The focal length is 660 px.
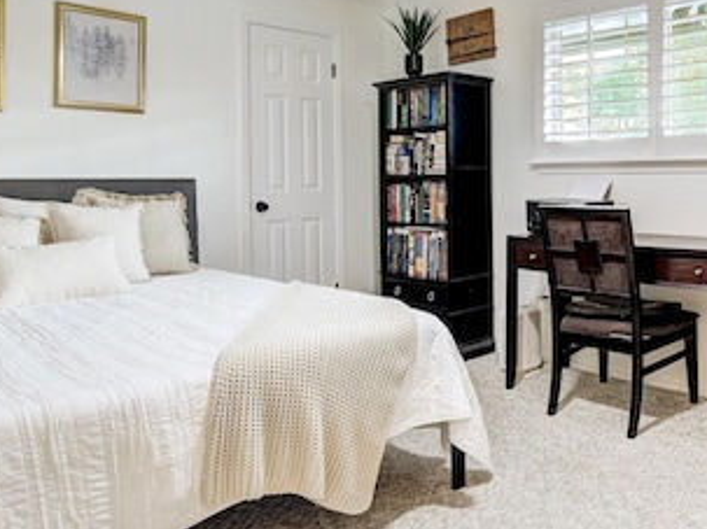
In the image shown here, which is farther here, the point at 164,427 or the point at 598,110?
the point at 598,110

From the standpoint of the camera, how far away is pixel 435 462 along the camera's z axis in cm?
262

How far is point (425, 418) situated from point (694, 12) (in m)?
2.37

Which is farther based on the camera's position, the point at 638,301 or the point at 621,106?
the point at 621,106

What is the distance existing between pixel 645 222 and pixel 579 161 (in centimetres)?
53

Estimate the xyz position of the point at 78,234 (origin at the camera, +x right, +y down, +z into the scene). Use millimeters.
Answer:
(-1179, -162, 3324)

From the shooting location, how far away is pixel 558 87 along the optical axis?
3634 mm

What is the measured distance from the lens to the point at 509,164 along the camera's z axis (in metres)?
4.03

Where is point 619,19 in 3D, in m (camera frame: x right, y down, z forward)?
(1.44, -1.34, 3.26)

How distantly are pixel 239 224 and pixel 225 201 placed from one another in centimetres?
17

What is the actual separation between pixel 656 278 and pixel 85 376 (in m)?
2.11

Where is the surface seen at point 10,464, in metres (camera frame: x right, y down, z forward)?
(-0.67, 0.40, 1.62)

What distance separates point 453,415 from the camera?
2206 millimetres

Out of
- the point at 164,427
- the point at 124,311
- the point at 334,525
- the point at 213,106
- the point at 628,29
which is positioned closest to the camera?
the point at 164,427

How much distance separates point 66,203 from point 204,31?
127cm

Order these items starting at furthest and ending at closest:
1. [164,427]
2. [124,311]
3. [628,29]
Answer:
[628,29], [124,311], [164,427]

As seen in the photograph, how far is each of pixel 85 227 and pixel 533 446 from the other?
7.25 ft

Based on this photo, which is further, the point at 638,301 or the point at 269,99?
the point at 269,99

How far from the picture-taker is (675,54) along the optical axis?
9.87 ft

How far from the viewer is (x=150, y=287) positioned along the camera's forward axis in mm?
3180

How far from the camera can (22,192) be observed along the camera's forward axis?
3.64 m

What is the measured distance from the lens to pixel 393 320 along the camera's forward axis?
7.28ft

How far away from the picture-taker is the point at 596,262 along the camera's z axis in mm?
2698
